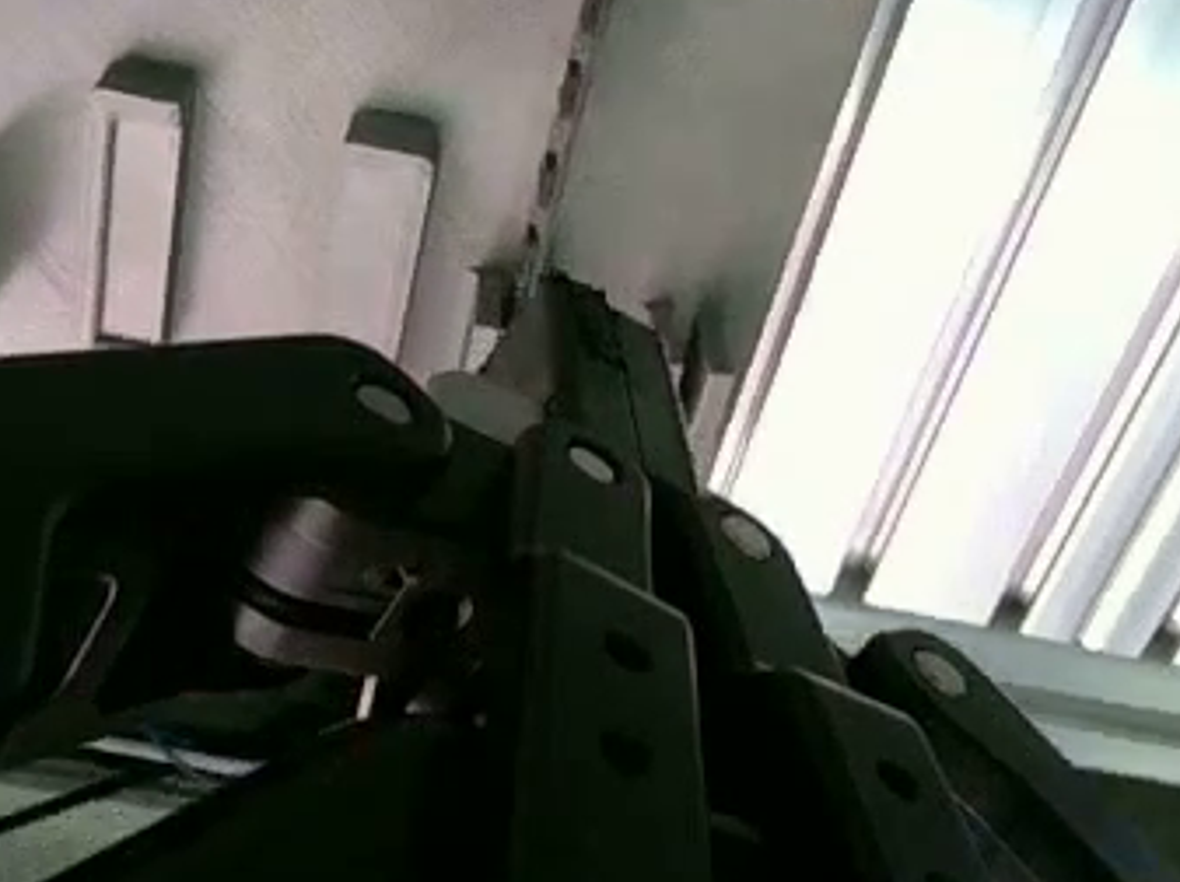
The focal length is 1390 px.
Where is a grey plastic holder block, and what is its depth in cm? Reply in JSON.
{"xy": [141, 103], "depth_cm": 25.4}
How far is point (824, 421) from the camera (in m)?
0.305
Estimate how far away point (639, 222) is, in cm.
27.5
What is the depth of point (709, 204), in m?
0.273
